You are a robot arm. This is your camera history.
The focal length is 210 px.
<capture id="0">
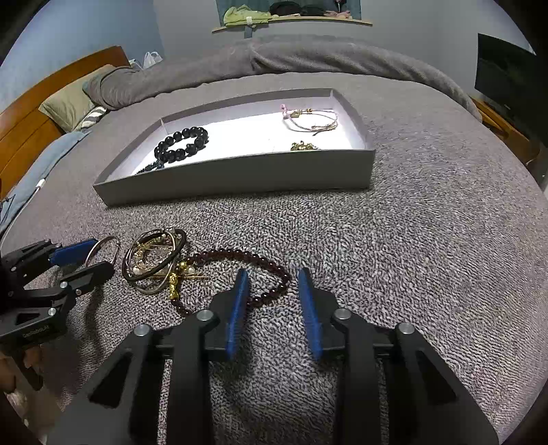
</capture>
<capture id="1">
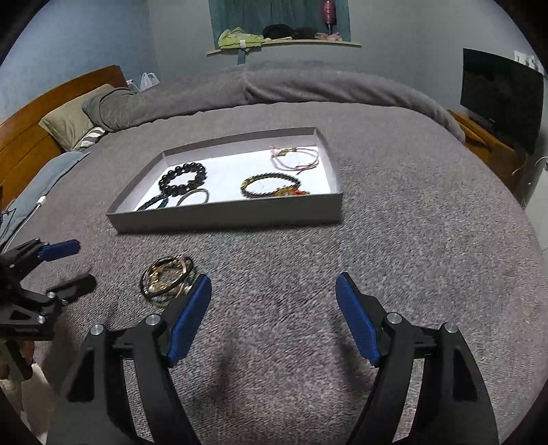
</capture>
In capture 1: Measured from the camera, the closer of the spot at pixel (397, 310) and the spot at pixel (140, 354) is the spot at pixel (140, 354).
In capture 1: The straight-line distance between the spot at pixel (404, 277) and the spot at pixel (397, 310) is 3.0 centimetres.
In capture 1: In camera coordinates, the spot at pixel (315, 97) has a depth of 61.0 centimetres.
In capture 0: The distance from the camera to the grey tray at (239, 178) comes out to 16.2 centimetres.
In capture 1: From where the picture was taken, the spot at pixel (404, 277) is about 14.9 centimetres away.
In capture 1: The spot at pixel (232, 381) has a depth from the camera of 11.9 centimetres.
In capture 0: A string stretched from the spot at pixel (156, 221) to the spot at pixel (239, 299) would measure 12.0 centimetres.
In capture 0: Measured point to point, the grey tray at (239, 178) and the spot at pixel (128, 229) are 11.8 centimetres apart.
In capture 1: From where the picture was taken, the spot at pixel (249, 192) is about 25.6 centimetres away.
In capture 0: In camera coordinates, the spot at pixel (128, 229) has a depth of 16.7 centimetres.
